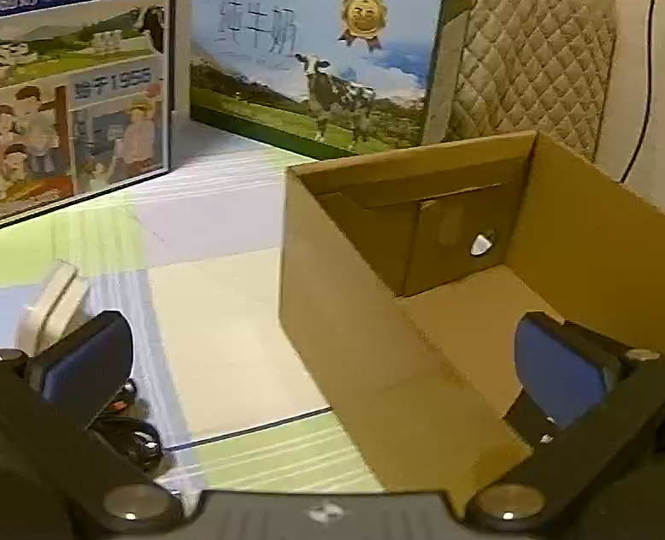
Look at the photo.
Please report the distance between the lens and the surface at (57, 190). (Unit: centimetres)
54 cm, roughly.
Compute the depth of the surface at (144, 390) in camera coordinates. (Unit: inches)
Roughly 16 in.
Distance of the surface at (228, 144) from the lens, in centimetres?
Roughly 68 cm from the viewpoint.
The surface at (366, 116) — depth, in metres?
0.62 m, roughly.
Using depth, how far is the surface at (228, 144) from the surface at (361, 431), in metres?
They're about 0.41 m apart.
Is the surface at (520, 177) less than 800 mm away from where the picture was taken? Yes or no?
yes
